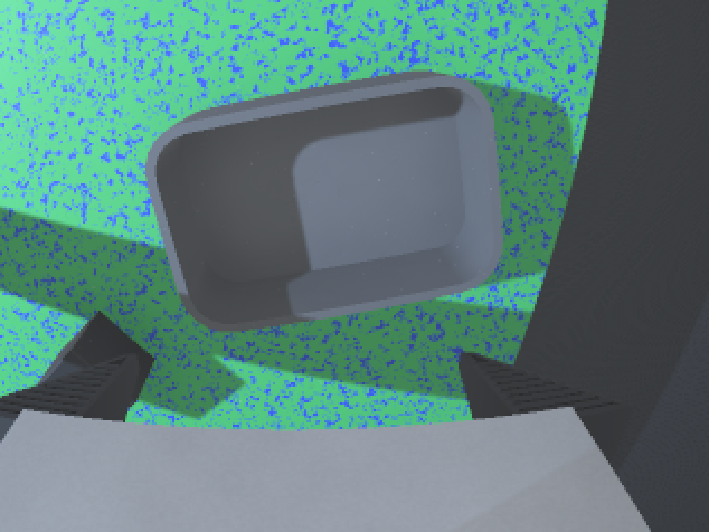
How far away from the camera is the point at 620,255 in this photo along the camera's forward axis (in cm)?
144.0

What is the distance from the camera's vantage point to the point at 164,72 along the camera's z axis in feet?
0.931

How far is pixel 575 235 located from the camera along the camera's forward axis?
1.392 meters

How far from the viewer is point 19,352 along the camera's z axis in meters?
0.359

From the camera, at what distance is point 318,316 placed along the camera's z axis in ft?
0.971

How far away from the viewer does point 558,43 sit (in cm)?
29.9

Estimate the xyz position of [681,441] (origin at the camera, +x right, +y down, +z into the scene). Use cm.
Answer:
(145.4, 81.9, 188.5)

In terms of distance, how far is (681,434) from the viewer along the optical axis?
1864mm

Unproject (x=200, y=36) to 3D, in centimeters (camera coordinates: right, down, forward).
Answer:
(-9.3, -13.8, 27.7)

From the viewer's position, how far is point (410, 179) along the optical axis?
0.325 metres

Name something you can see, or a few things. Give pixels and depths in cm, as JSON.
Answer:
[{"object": "bin", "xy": [329, 200], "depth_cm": 32.6}]
